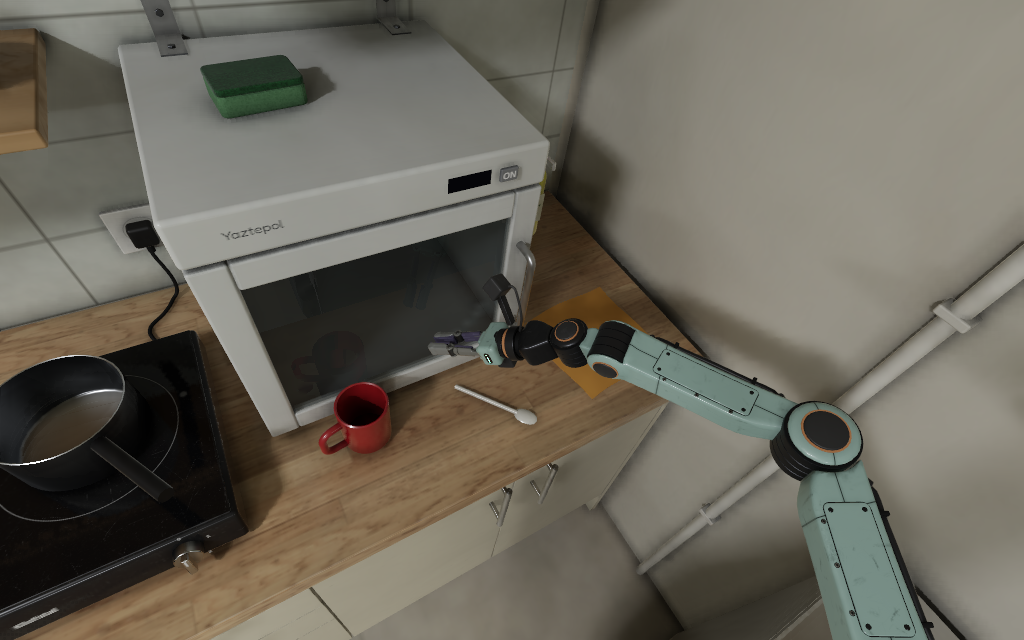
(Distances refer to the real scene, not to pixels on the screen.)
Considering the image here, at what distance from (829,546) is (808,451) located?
80 mm

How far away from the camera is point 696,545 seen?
1236 mm

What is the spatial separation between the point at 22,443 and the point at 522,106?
0.966 meters

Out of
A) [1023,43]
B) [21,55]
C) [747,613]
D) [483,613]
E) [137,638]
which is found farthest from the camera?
[483,613]

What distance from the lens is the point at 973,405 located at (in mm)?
618

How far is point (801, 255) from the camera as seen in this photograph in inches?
29.61

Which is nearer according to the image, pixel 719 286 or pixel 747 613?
pixel 719 286

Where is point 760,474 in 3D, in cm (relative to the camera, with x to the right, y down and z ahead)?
(46.7, 29.0, 93.2)

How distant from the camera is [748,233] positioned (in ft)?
2.691

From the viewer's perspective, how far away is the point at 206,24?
26.25 inches

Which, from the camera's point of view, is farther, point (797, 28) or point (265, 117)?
point (797, 28)

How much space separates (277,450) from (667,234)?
790mm

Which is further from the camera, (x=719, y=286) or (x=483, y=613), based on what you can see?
(x=483, y=613)

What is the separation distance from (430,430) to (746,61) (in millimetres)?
735

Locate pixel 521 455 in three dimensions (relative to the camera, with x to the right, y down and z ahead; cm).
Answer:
(1.5, 21.4, 78.4)

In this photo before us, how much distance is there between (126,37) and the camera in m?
0.635

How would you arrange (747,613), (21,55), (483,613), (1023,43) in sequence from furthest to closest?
1. (483,613)
2. (747,613)
3. (21,55)
4. (1023,43)

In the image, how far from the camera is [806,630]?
26.77 inches

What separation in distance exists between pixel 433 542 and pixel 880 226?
0.893 m

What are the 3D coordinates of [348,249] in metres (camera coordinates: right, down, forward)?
(-0.184, -0.079, 0.557)

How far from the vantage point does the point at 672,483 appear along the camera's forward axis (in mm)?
1240

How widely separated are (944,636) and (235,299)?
1028 millimetres

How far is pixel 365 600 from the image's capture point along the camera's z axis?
1010mm
